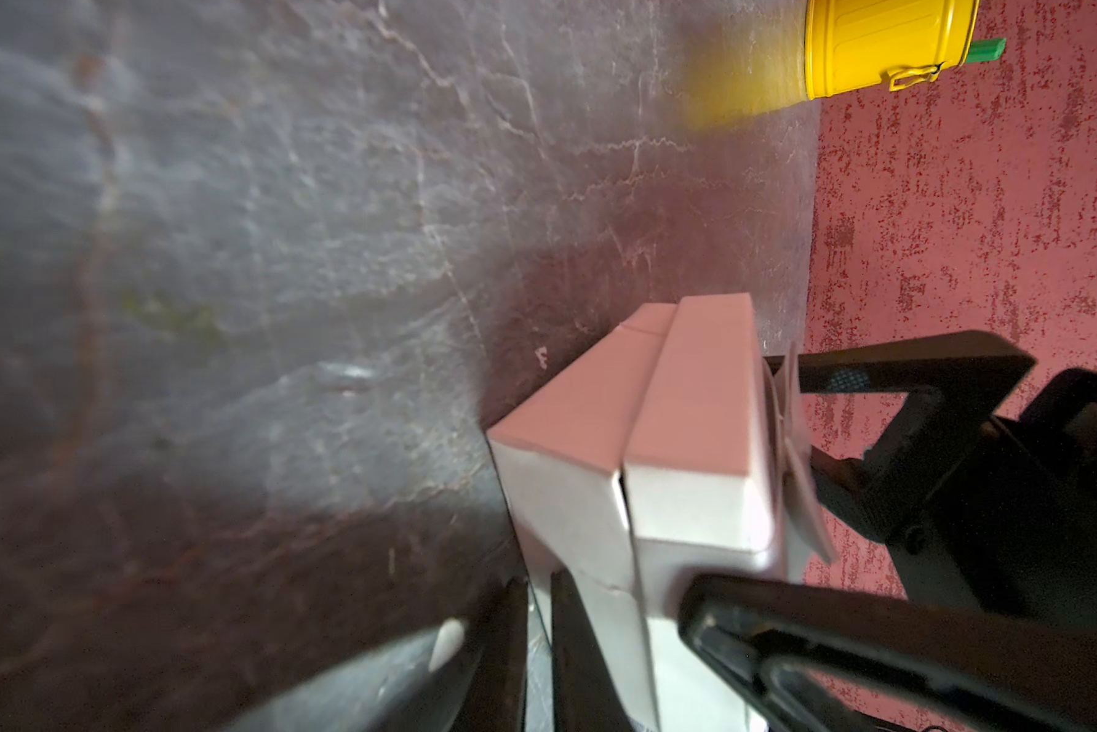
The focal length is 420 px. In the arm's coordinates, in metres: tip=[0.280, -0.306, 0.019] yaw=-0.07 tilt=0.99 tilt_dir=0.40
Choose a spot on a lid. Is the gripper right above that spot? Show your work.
Lid: pixel (696, 434)
Where the gripper would land: (541, 595)
Gap right in the picture ≈ -0.001 m
Gap up in the picture ≈ 0.040 m
Picture right, in the arm's axes = (cos(yaw), sin(yaw)) = (cos(-0.07), sin(-0.07)) = (0.998, -0.070)
Picture up, in the arm's axes = (-sin(yaw), cos(yaw)) = (0.070, 0.998)
Move = gap right × picture right + gap up × picture up = -0.001 × (0.998, -0.070) + 0.040 × (0.070, 0.998) = (0.002, 0.040) m
New position = tip + move = (0.280, -0.306) + (0.002, 0.040) = (0.282, -0.266) m
Distance to move = √(0.002² + 0.040²) = 0.040 m
Lined up (within 0.02 m)? 0.040 ≥ 0.02, so no
